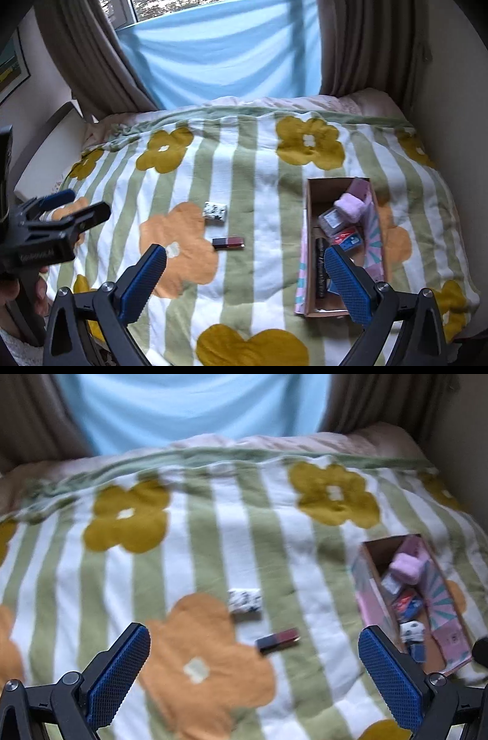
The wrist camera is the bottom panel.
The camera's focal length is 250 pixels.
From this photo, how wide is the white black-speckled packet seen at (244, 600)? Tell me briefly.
Looks like 6.6 centimetres.

